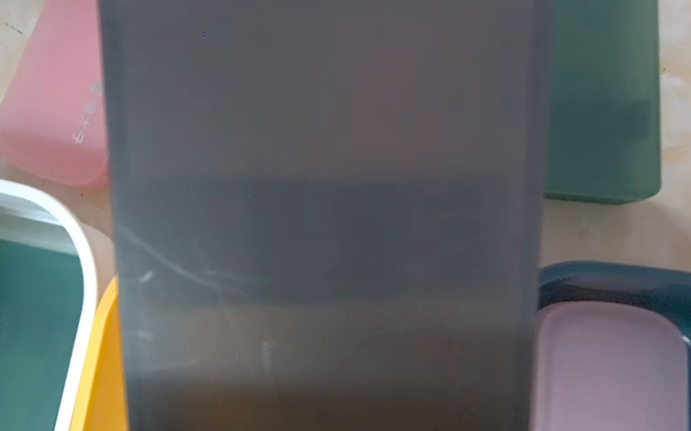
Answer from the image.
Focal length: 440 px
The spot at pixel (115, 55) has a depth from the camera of 6.6 cm.
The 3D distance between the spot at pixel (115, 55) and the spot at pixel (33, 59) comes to 28.0 cm.
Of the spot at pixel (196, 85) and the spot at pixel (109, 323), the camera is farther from the spot at pixel (109, 323).
